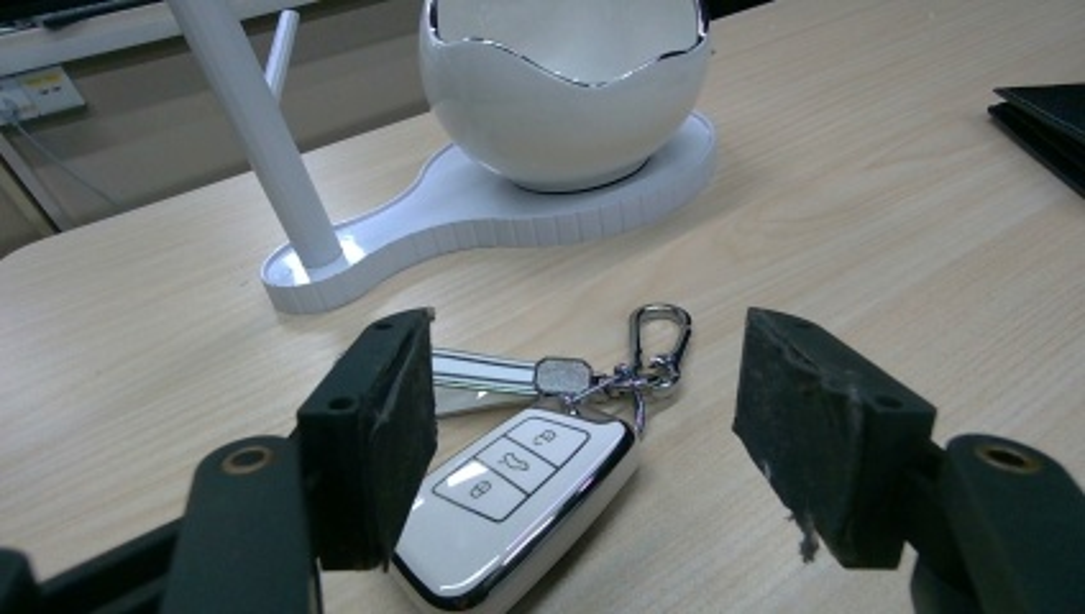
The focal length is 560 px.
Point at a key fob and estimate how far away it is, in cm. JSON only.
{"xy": [518, 492], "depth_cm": 13.5}
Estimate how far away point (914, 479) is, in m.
0.068
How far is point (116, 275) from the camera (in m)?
0.320
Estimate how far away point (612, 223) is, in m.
0.253
